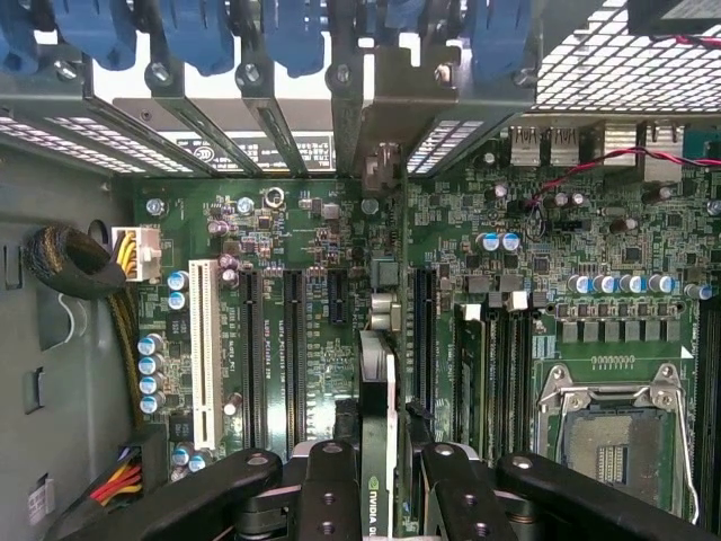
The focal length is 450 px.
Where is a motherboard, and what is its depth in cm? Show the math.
Position in the image: (317, 310)
Edge pixels: (142, 358), (698, 338)
Size in the image = √((698 - 142)² + (358 - 338)²) = 556 px
Physical size ≈ 27.0 cm
Depth = focal length · physical size / size in the image = 450 · 27.0 / 556 = 21.9 cm
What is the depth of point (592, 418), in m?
0.218
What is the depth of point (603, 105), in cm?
16.7
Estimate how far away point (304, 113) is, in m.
0.116
